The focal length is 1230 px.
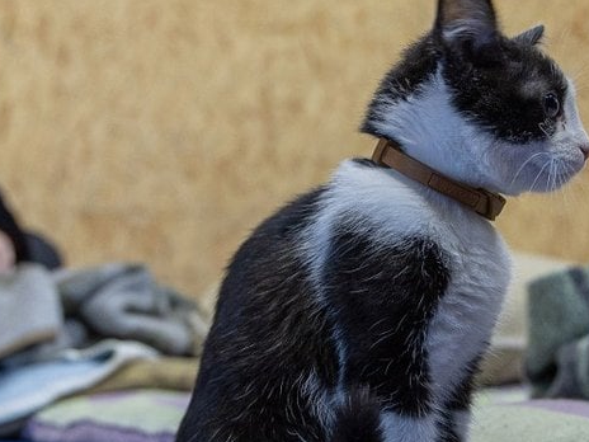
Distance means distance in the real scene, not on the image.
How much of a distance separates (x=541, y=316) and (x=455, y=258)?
734 mm

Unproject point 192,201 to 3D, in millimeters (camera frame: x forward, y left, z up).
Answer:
(2837, 236, 46)

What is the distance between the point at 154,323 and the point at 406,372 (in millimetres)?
1293

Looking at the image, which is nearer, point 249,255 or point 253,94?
point 249,255

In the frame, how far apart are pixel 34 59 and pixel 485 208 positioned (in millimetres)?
2013

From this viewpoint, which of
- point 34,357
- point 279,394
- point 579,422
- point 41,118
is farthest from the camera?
point 41,118

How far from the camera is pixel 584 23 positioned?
3.08 m

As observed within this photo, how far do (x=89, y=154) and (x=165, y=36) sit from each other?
1.07ft

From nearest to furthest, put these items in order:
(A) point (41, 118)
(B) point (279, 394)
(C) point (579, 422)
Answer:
(B) point (279, 394) → (C) point (579, 422) → (A) point (41, 118)

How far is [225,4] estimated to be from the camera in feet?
9.41

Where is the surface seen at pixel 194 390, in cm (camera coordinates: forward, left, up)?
(91, 7, -13)

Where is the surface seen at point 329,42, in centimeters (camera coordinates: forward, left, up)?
(293, -8, 42)

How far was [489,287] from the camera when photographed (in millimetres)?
854

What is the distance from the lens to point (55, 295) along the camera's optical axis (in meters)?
1.91

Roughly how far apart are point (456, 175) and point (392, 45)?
213 cm

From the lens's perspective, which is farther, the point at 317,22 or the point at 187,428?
the point at 317,22

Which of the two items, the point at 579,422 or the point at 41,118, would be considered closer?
the point at 579,422

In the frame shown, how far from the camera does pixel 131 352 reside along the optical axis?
1921 millimetres

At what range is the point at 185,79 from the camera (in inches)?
112

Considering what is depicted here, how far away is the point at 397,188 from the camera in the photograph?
86cm

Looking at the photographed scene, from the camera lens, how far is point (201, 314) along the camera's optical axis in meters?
2.29

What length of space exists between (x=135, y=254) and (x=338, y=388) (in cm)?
200

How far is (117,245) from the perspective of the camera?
2785 millimetres
